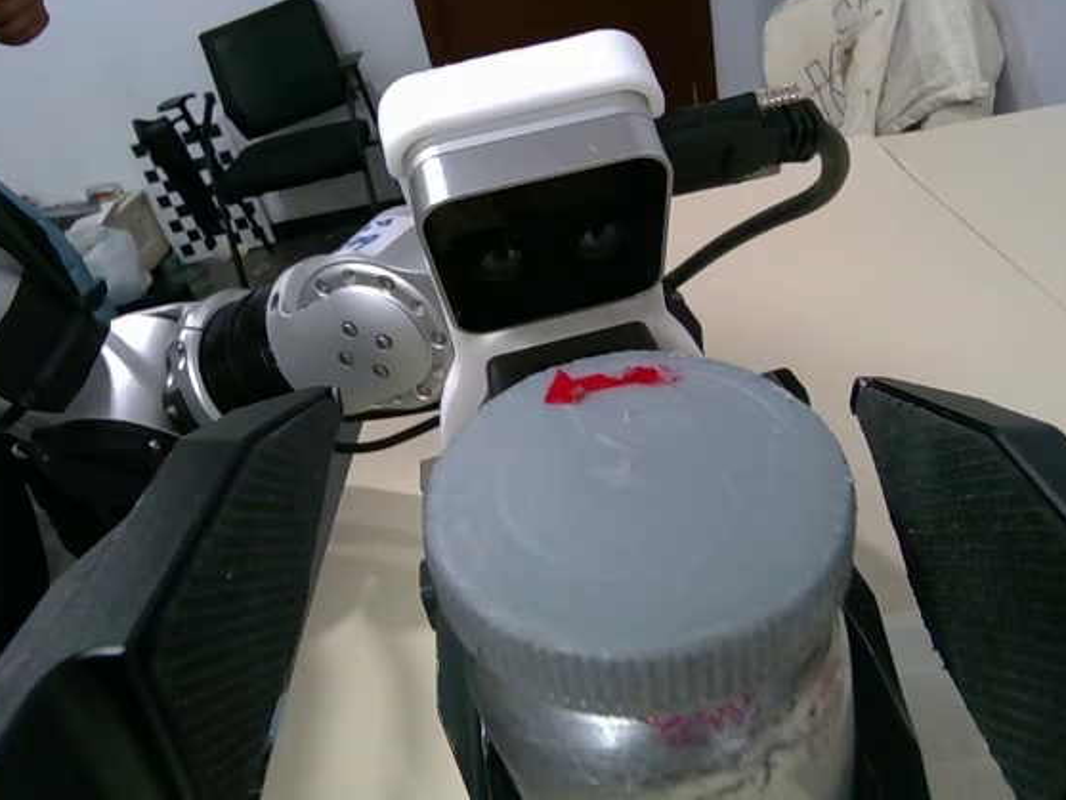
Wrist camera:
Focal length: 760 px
Any idea how wide the round grey lid is?
A. 91 mm
B. 43 mm
Answer:
B
Please estimate how far the round grey lid at pixel (640,541) lies from the red strip at pixel (568,390).
A. 13 mm
B. 25 mm
C. 7 mm
D. 3 mm
Answer:
B
